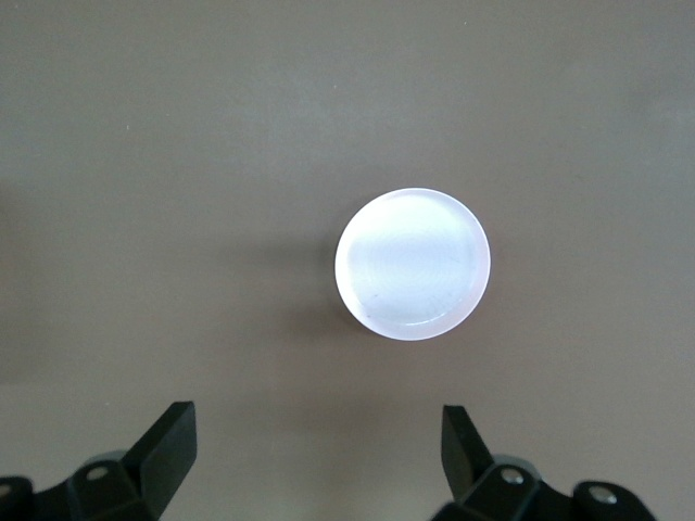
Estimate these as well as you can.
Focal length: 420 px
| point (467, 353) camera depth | 21 inches |
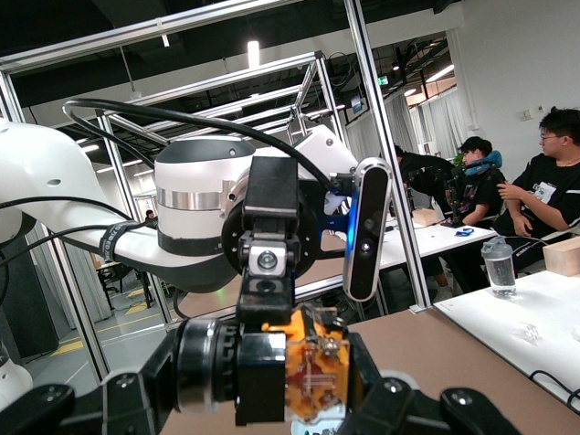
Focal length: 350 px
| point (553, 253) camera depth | 50 inches |
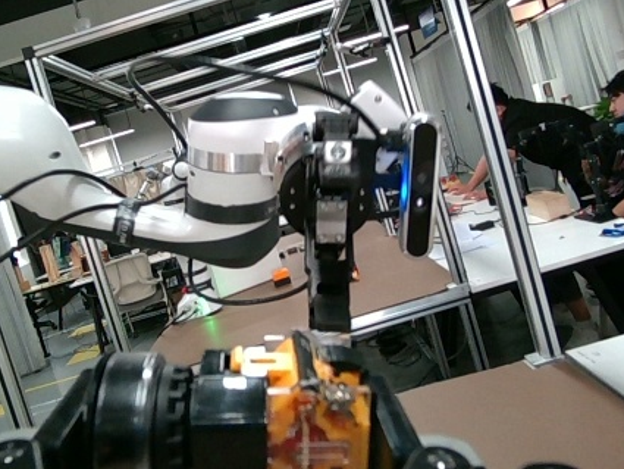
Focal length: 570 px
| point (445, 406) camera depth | 48 inches |
